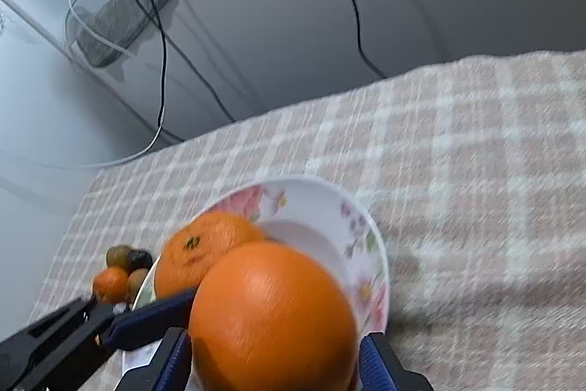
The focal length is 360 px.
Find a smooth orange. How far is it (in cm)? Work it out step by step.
Pixel: (194, 247)
Endpoints: (153, 282), (244, 218)
Size in pixels = sqrt((244 - 153)^2 + (282 - 218)^2) = 111 px
Actual size ≈ 6.2 cm
Depth = focal length * actual size / size in pixels = 360 * 6.2 / 111 = 20.1 cm
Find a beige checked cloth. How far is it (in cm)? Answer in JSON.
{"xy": [553, 204], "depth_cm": 14.2}
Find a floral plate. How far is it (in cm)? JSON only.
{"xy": [305, 212], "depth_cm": 20.8}
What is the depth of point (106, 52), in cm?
48.3
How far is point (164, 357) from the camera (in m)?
0.098
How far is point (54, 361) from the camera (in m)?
0.127
